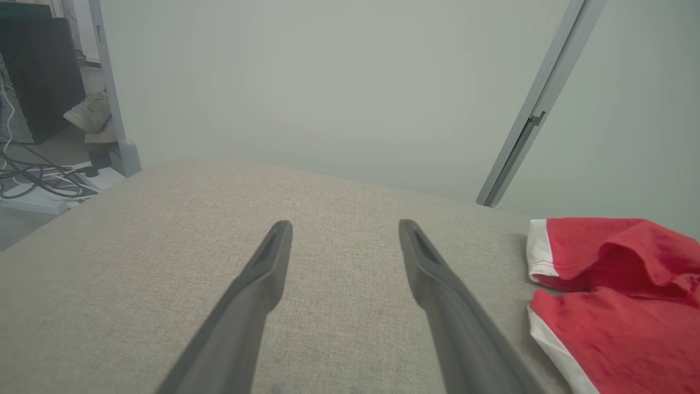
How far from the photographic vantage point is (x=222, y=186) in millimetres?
356

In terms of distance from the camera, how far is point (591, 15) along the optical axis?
0.54 m

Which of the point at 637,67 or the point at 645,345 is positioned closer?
the point at 645,345

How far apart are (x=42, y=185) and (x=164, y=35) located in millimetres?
722

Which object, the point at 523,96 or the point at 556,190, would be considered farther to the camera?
the point at 556,190

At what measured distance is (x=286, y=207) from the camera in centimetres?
32.9

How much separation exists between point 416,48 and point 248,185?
0.46m

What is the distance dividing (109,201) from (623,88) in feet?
3.20

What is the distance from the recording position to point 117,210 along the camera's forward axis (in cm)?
29.0

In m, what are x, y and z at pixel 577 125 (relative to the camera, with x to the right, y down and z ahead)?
(0.556, -0.157, 0.642)

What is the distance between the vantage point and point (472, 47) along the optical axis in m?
0.57

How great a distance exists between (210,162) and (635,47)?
0.89 metres

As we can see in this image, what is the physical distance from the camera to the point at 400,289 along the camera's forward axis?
9.42 inches

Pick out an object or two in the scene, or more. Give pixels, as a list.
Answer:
- garment (618, 290)

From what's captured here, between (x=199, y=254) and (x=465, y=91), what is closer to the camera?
(x=199, y=254)

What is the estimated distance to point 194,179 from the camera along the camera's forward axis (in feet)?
1.20

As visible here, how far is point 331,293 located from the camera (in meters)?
0.23

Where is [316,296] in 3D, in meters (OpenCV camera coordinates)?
(-0.025, 0.086, 0.221)
